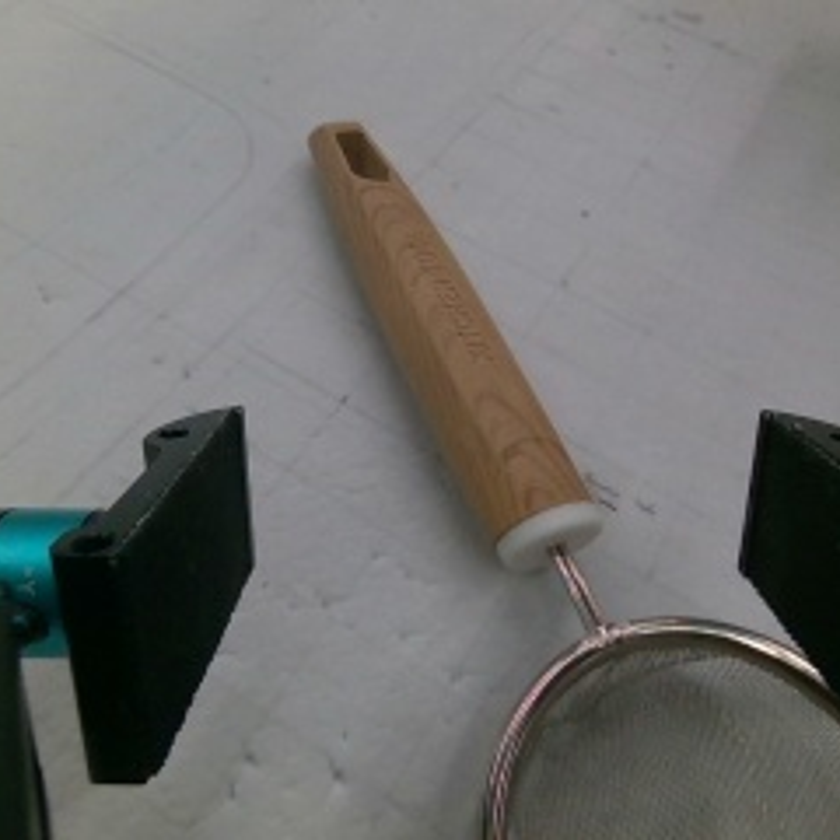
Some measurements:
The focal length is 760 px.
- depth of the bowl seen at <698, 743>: 13.1 centimeters
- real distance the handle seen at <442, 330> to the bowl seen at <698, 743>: 8.8 centimeters
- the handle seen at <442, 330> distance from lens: 15.1 centimeters
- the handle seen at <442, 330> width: 2.1 centimeters
